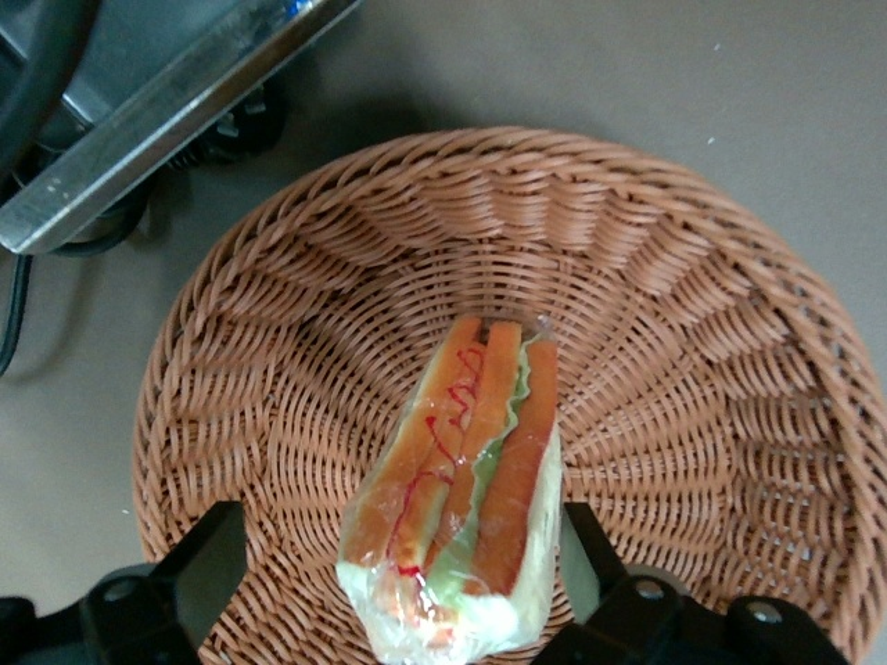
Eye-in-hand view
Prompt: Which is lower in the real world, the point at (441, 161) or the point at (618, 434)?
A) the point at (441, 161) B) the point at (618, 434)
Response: B

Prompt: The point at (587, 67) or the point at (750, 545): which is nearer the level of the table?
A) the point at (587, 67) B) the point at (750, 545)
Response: A

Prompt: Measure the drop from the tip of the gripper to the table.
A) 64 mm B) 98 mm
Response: B

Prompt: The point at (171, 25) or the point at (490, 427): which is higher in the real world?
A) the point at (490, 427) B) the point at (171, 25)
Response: A

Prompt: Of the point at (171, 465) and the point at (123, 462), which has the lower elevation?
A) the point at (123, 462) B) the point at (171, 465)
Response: A

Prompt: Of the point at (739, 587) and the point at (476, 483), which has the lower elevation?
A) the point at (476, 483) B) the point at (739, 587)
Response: B

